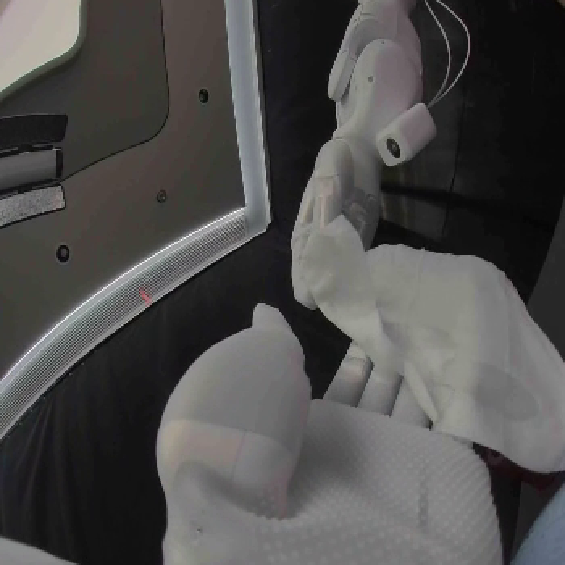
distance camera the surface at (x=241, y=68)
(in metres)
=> I'd estimate 1.179 metres.
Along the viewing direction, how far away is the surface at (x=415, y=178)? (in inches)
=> It's 35.9 inches away.
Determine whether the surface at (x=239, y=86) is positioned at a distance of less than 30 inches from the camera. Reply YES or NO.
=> NO
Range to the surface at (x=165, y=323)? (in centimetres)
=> Depth: 118.1 centimetres.
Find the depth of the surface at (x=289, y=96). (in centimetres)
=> 120.6 centimetres from the camera.
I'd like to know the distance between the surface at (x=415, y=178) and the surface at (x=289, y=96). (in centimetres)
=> About 85.6 centimetres, straight-line.
